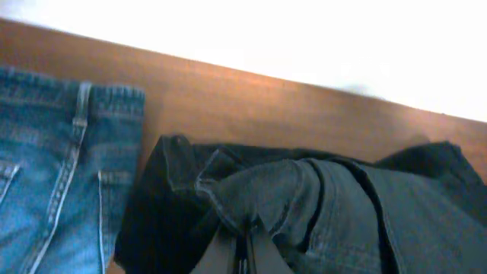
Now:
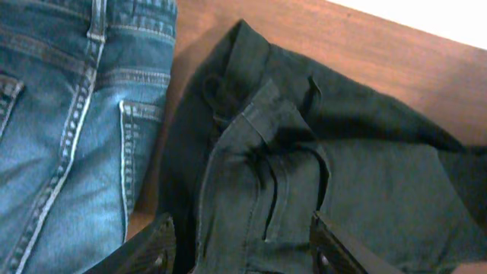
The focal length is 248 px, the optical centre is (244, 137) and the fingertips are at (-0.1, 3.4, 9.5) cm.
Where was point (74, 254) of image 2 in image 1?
out of view
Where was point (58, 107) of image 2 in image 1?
[47, 181]
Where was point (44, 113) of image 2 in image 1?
[35, 187]
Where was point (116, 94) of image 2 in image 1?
[95, 166]
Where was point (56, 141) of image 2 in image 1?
[43, 210]
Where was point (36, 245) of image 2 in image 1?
out of view
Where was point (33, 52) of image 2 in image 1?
[29, 140]
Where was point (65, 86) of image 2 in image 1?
[53, 164]
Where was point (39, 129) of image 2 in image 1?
[30, 201]
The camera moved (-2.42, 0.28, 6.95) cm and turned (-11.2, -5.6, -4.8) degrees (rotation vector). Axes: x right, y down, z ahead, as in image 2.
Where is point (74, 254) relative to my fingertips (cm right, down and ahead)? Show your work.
In image 1: out of view, so can't triangulate
Estimated depth ≈ 17.5 cm
Right of the camera ≈ -12.2 cm
Down from the camera ≈ 8.4 cm
From the fingertips = (right, down, depth) - fingertips = (-12.2, 8.4, 17.5) - (-0.1, 3.4, 9.5) = (-12.1, 5.0, 8.0) cm
If I closed now, would that point be between the fingertips? no
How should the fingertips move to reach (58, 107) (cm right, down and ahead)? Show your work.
In image 1: (47, 181)
Lens distortion: small
Corrected for the turn = (47, 181) rotated by (11.2, 5.6, 4.8) degrees = (84, 116)
Shift in x = 84 - 58 = 26 px
Pixels from centre = 84 - 244 = -160 px
Depth = (focal length · move right - pixels from centre · move ahead) / shift = (248 · (-2.42) - (-160) · 6.95) / 26 = (-600.16 - (-1112)) / 26 = 511.84 / 26 = 19.7 cm
Right of the camera ≈ -15.0 cm
Down from the camera ≈ -2.4 cm
From the fingertips = (right, down, depth) - fingertips = (-15.0, -2.4, 19.7) - (-0.1, 3.4, 9.5) = (-14.9, -5.8, 10.2) cm
If I closed now, would that point be between the fingertips? no
